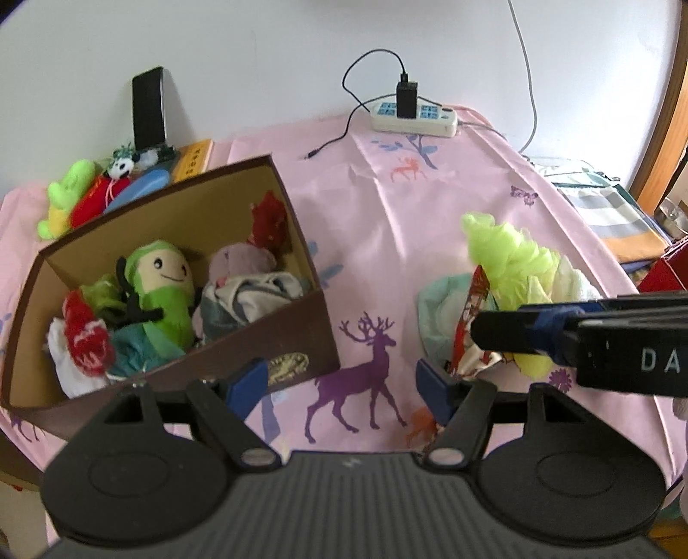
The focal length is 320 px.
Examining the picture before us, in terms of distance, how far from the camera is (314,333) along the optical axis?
8.57 inches

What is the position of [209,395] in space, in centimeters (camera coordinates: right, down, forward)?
(-4.4, 3.3, 8.5)

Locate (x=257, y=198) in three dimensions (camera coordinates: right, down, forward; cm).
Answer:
(-11.1, -10.0, 34.4)

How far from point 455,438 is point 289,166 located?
511mm

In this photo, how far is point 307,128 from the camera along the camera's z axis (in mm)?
589

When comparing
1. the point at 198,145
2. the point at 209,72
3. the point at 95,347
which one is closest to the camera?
the point at 95,347

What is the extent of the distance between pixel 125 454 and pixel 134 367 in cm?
23.6

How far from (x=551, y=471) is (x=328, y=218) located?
38.8cm

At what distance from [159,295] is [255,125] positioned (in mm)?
479

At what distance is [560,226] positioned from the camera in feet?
1.253

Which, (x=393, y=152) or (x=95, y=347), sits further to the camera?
(x=393, y=152)

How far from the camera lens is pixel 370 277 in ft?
1.120

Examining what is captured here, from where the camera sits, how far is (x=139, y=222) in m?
0.298

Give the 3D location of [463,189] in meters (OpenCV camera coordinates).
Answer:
(0.160, -0.142, 0.439)

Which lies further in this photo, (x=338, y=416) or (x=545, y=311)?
(x=338, y=416)

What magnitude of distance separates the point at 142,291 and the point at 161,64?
0.495 metres

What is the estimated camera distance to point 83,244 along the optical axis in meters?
0.275

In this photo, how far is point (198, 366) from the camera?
17.8 centimetres

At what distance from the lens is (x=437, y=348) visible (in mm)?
271

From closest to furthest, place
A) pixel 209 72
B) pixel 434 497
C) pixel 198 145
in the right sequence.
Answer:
pixel 434 497 → pixel 209 72 → pixel 198 145

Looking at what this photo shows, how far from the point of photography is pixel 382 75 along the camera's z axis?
0.567 metres

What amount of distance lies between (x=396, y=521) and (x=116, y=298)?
354 mm

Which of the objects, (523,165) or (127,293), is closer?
(127,293)
